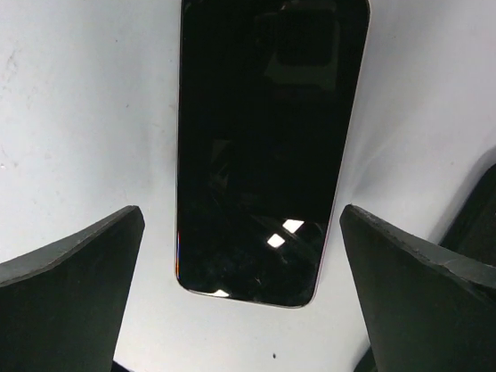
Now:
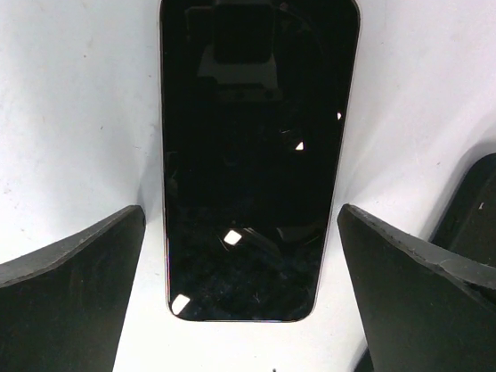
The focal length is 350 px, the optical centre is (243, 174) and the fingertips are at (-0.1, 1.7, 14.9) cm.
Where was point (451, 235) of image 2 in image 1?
[460, 237]
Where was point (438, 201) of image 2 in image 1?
[451, 202]
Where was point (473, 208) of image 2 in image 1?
[484, 212]
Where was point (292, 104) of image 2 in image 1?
[301, 96]
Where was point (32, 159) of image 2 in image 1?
[68, 129]
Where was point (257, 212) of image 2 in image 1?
[261, 200]
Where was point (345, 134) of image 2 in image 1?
[351, 132]
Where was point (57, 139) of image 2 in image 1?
[89, 113]
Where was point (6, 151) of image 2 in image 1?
[48, 121]
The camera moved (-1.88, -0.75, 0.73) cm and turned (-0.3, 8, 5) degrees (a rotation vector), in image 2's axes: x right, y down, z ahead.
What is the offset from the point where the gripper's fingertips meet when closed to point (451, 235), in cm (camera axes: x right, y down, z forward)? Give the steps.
Same point in image 1: (460, 237)
Lens distortion: small
With the camera's turn undone = (460, 237) rotated by (0.3, -8, -5) degrees = (401, 215)
Parallax in x = 401 − 451 = -50 px
Pixels from centre = 401 − 243 = 158 px
Depth = (focal length × move right − pixels from centre × move ahead) / parallax = (350 × (-1.88) − 158 × 0.73) / (-50) = (-658 − 115.34) / (-50) = -773.34 / (-50) = 15.5 cm
Right of the camera ≈ 9.4 cm
Down from the camera ≈ 2.8 cm
From the fingertips = (right, down, depth) − fingertips = (9.4, 2.8, 15.5) − (-0.1, 1.7, 14.9) = (9.5, 1.1, 0.6) cm
If I closed now, would that point be between the fingertips? no
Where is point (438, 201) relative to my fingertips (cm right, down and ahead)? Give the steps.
Same point in image 1: (451, 202)
Lens distortion: small
With the camera's turn undone = (451, 202) rotated by (0.3, -8, -5) degrees = (391, 183)
Parallax in x = 391 − 438 = -47 px
Pixels from centre = 391 − 243 = 148 px
Depth = (focal length × move right − pixels from centre × move ahead) / parallax = (350 × (-1.88) − 148 × 0.73) / (-47) = (-658 − 108.04) / (-47) = -766.04 / (-47) = 16.3 cm
Right of the camera = (x − centre x) × depth / focal length = (438 − 243) × 16.3 / 350 = 9.1 cm
Down from the camera = (y − centre y) × depth / focal length = (201 − 174) × 16.3 / 350 = 1.3 cm
From the fingertips = (right, down, depth) − fingertips = (9.1, 1.3, 16.3) − (-0.1, 1.7, 14.9) = (9.2, -0.4, 1.4) cm
If I closed now, would that point be between the fingertips? no
